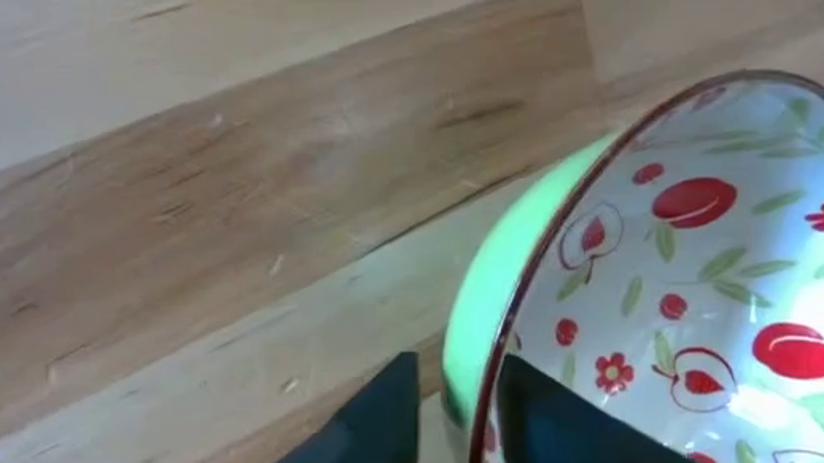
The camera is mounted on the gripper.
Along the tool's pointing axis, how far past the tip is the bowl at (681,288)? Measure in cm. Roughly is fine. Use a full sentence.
Along the tool axis, the bowl at (681,288) sits beyond the tool tip by 3 cm.

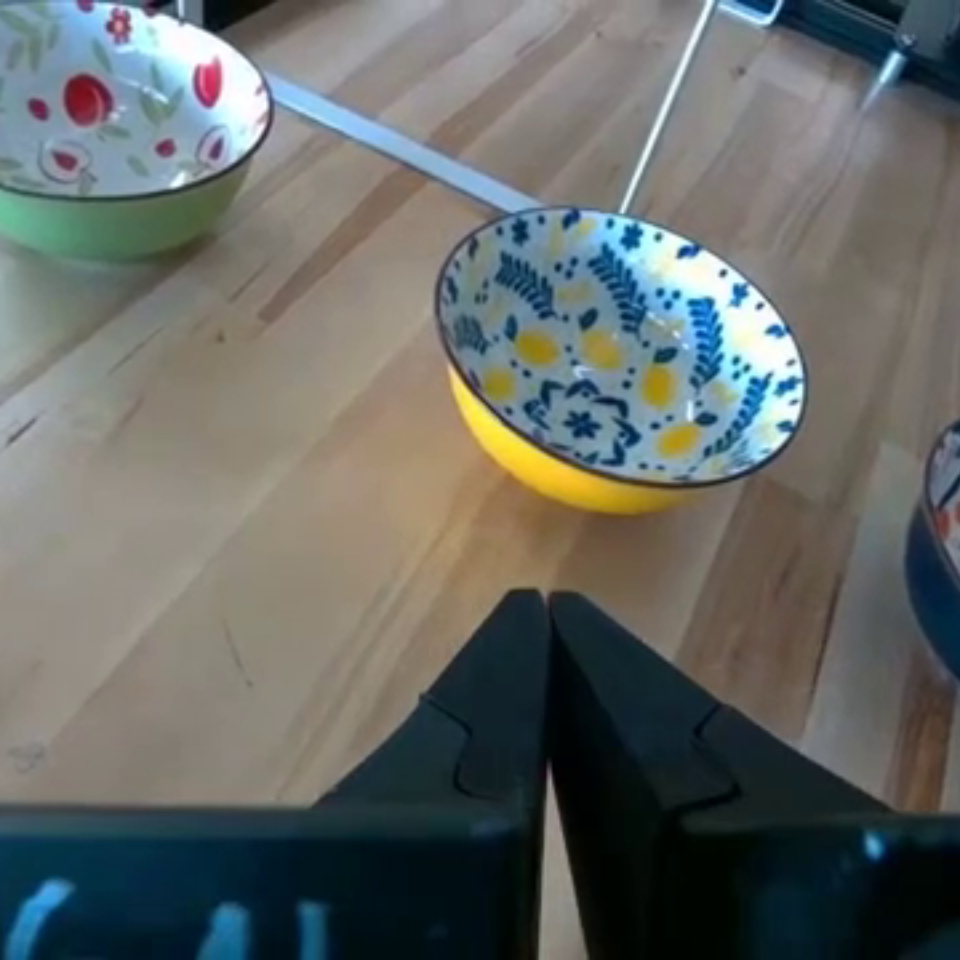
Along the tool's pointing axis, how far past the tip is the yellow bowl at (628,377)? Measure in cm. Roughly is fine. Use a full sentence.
Along the tool axis, the yellow bowl at (628,377) sits beyond the tool tip by 22 cm.

